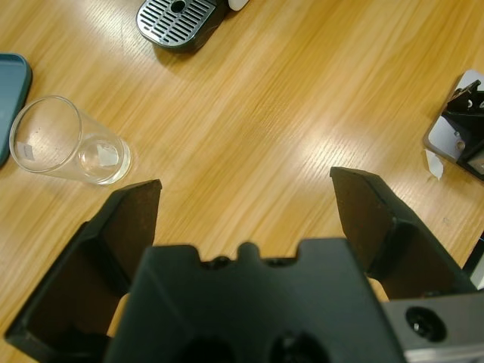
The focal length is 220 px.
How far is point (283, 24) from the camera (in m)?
0.283
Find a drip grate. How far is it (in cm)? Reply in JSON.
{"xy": [175, 18], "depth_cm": 26.4}
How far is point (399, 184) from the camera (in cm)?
25.3
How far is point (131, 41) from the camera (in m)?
0.294
